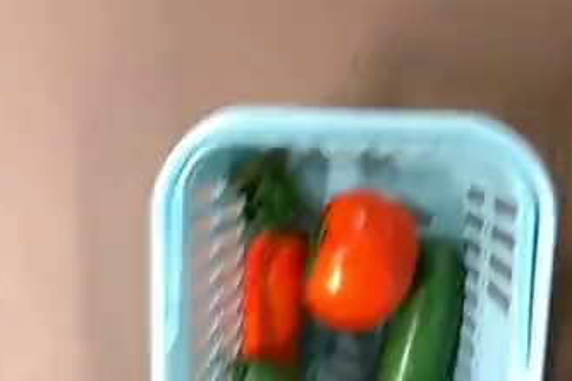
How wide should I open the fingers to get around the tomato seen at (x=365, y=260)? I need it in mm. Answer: about 63 mm
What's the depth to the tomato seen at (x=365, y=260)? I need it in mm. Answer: about 406 mm
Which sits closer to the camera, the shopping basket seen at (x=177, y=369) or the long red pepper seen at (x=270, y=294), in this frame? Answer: the shopping basket
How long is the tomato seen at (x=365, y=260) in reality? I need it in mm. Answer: about 90 mm
